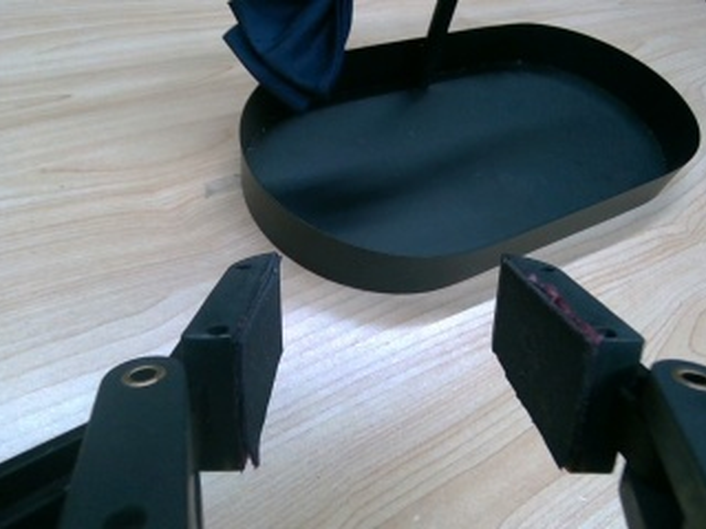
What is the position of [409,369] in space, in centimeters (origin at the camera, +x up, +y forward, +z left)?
(-4.4, 20.2, -2.4)

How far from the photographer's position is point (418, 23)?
1.263ft

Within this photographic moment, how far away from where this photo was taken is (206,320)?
0.251 ft

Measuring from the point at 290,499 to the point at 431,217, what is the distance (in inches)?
6.01

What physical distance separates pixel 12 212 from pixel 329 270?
0.148m

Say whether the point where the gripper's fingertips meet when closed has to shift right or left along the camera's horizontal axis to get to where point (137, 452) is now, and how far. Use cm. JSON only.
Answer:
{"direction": "left", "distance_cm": 3.3}

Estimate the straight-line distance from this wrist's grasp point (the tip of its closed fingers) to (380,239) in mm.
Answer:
129

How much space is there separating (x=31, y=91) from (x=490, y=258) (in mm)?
266

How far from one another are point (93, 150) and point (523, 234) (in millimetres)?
219

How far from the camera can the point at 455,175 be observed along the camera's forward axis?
27.7 cm

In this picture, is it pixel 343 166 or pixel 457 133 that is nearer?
pixel 343 166

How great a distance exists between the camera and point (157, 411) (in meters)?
0.060

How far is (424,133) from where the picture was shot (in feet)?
0.965

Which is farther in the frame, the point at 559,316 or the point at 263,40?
the point at 263,40

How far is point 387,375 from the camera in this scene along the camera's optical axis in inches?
7.82

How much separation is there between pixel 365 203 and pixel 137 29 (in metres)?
0.206

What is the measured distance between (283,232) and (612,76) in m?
0.287

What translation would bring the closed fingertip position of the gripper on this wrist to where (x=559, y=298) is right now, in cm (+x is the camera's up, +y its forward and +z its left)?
(0.1, -3.1, -2.7)

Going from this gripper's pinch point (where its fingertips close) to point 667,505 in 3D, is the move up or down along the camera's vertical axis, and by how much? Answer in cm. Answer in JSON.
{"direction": "down", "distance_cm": 2.4}

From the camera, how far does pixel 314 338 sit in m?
0.203

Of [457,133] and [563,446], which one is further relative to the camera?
[457,133]

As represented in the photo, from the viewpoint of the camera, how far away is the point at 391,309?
218 mm

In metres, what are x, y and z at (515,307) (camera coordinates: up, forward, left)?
(-0.008, 0.093, -0.031)

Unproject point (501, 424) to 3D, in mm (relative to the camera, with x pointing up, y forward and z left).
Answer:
(-65, 195, -60)

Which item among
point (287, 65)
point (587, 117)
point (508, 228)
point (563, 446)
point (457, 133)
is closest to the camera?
point (563, 446)

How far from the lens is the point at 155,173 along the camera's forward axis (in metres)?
0.243

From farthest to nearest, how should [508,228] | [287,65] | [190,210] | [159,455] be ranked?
[508,228], [190,210], [287,65], [159,455]
